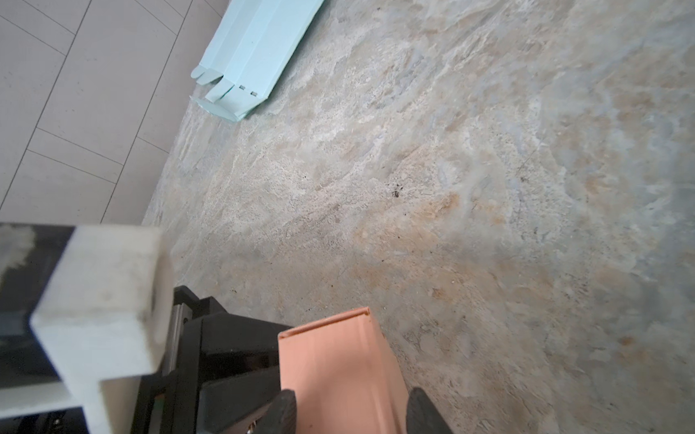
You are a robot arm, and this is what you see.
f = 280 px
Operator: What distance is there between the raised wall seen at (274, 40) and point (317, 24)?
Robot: Roughly 3.5in in a straight line.
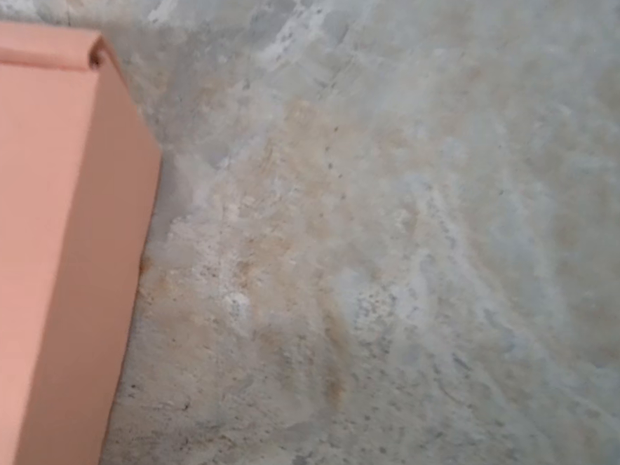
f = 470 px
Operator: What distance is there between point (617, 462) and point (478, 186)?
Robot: Roughly 2.5in in a straight line.
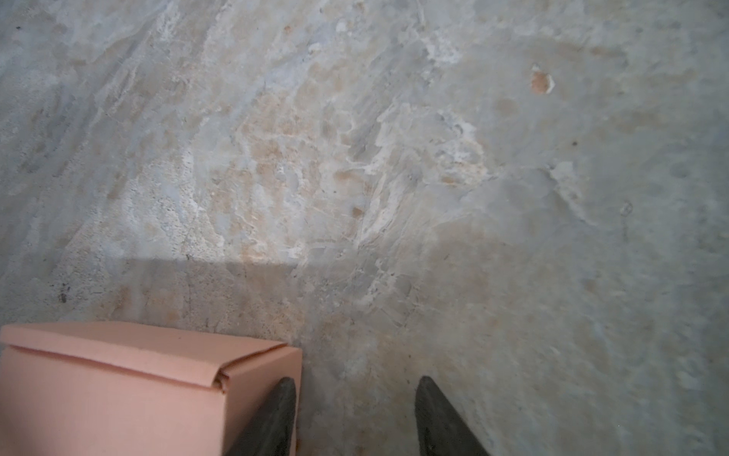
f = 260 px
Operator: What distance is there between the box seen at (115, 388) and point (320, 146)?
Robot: Roughly 4.5in in a straight line.
